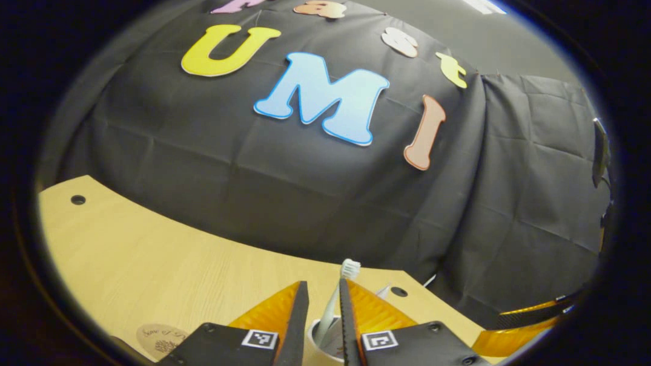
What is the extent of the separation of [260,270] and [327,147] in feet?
1.437

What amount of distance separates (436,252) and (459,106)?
2.696ft

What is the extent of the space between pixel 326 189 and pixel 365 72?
1.711ft

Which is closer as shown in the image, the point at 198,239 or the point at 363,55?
the point at 198,239

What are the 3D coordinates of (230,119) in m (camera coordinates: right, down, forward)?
(-0.290, -0.225, 0.515)

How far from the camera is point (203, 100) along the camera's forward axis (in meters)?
0.483

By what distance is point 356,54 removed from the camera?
608 millimetres

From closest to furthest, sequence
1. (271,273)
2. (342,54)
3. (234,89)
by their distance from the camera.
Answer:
(271,273), (234,89), (342,54)

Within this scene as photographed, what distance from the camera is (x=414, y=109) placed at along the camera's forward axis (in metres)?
0.667

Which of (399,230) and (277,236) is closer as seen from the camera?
(277,236)

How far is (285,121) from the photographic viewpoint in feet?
1.838

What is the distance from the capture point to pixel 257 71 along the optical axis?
528 millimetres

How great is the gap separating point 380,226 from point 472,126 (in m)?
0.756

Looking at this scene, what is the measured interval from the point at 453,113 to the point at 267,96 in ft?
2.687

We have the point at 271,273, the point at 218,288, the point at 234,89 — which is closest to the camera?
the point at 218,288

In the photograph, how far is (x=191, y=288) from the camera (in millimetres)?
214

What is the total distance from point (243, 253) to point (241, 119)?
1.430 feet

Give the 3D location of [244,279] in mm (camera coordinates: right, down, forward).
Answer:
(-163, 215, 317)

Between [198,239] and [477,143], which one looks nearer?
[198,239]

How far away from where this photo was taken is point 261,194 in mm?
550

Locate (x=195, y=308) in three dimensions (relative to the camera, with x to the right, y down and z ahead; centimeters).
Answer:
(-19.3, 20.5, 17.6)

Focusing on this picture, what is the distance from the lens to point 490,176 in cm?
64.5

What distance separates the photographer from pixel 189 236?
14.57 inches
